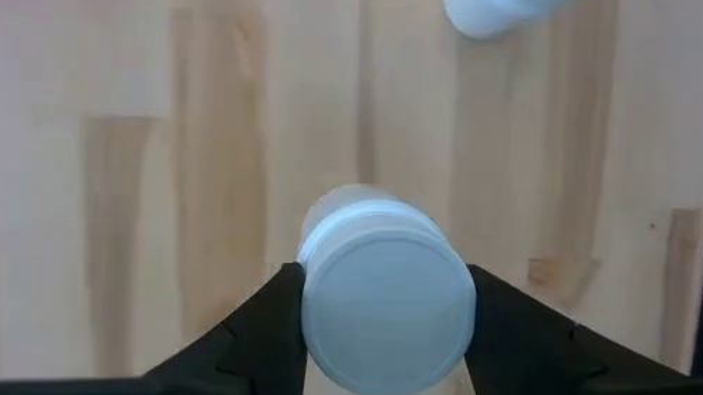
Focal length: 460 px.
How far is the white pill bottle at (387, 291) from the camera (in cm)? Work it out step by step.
Actual size ≈ 3.4 cm
Edges: (303, 291), (475, 291)
Apparent size = 475 − 303 = 172 px
Depth = focal length × actual size ÷ apparent size = 460 × 3.4 ÷ 172 = 9.1 cm
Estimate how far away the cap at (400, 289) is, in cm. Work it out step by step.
Actual size ≈ 3.5 cm
Edges: (301, 295), (474, 285)
Apparent size = √((474 − 301)² + (295 − 285)²) = 173 px
Depth = focal length × actual size ÷ apparent size = 460 × 3.5 ÷ 173 = 9.3 cm
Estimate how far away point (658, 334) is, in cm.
25.2
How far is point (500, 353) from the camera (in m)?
0.082
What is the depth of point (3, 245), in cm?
22.2
